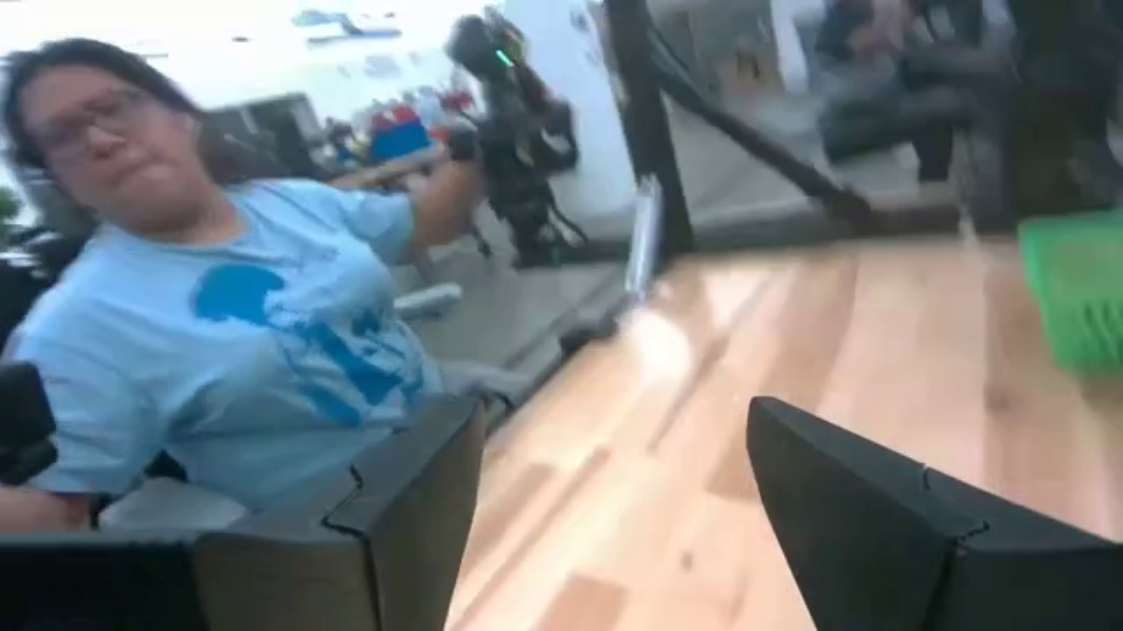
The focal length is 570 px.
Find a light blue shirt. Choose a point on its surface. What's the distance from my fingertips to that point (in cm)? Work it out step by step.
Where the fingertips would meet: at (621, 416), depth ≈ 10.9 cm
Light blue shirt: at (228, 353), depth ≈ 65.3 cm
Ahead = object depth - fingertip depth = 65.3 - 10.9 = 54.4 cm
Right of the fingertips ≈ -39.9 cm
Down from the fingertips ≈ 2.1 cm
Straight-line distance = sqrt(ahead^2 + right^2 + down^2) = sqrt(54.4^2 + (-39.9)^2 + 2.1^2) = 67.5 cm
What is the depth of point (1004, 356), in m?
0.38
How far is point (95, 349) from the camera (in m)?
0.62
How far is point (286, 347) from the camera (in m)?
0.69
